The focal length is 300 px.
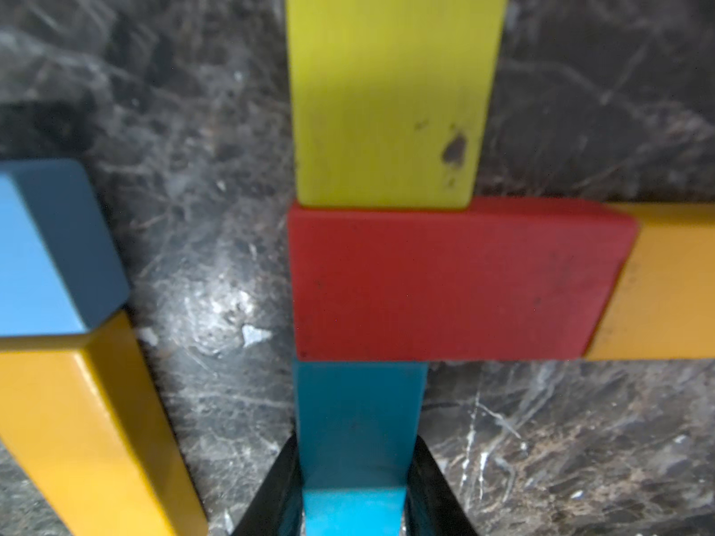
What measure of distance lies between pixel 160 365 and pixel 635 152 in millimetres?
121

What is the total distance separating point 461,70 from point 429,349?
46mm

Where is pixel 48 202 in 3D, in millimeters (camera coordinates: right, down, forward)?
(-54, -11, 51)

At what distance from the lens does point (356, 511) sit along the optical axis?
0.286ft

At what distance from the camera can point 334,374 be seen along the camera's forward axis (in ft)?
0.219

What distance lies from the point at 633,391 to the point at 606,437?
1.9 cm

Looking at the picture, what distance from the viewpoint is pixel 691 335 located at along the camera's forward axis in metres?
0.065

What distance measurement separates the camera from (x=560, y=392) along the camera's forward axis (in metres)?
0.091

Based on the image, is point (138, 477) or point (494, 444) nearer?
point (138, 477)

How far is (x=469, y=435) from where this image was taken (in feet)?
0.317

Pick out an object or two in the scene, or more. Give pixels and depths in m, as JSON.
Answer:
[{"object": "red block", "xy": [451, 278], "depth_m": 0.057}, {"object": "blue block", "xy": [358, 404], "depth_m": 0.071}]

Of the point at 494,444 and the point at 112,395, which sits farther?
the point at 494,444

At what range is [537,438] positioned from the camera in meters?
0.099

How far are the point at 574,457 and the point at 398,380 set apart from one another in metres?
0.082

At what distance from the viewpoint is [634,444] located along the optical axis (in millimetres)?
102

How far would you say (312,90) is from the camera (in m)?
0.044

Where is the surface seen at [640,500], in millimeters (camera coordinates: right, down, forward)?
(108, 83, 116)

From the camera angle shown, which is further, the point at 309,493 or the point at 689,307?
the point at 309,493
